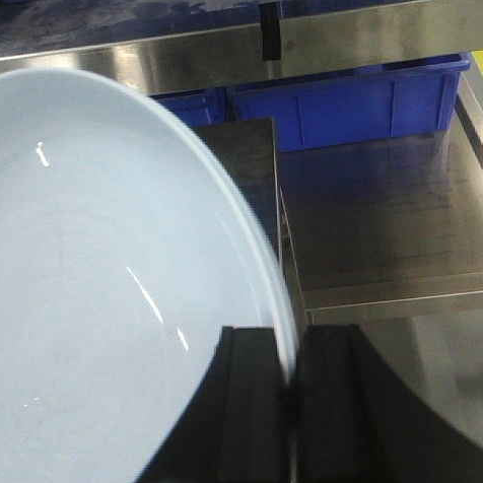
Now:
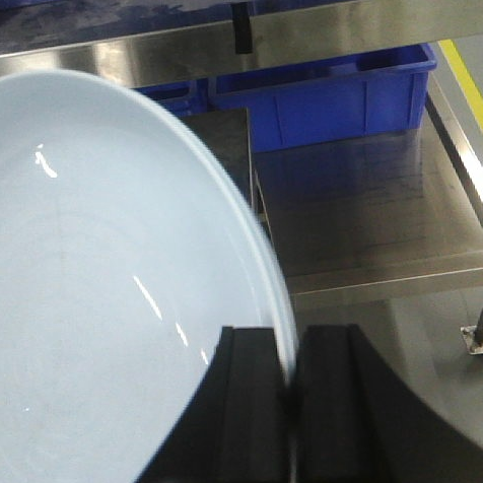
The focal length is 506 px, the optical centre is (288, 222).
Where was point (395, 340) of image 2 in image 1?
[414, 352]
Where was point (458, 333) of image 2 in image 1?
[482, 349]
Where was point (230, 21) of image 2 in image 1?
[258, 25]
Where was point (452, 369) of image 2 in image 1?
[473, 386]
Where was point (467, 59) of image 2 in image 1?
out of view
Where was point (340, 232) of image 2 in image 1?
[362, 242]
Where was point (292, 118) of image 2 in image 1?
[314, 118]
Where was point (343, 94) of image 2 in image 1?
[369, 95]
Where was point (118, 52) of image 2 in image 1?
[133, 56]
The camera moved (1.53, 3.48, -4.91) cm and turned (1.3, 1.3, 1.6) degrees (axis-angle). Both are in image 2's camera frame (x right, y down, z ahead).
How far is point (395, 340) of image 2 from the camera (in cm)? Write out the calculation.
Same point in image 1: (414, 352)
Lens distortion: small
Without the rotation = (414, 352) rotated by (-1.3, -1.3, -1.6) degrees = (406, 360)
Shift in y = 360 − 340 = 20 px
Pixels from centre = 360 − 222 = 138 px
Depth = (focal length × move down − pixels from centre × move ahead) ÷ shift = (506 × 3.48 − 138 × (-4.91)) ÷ 20 = (1760.88 − (-677.58)) ÷ 20 = 2438.46 ÷ 20 = 121.9 cm
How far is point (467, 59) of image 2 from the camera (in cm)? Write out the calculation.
Same point in image 1: out of view, so can't triangulate
Depth by eye ≈ 215.0 cm
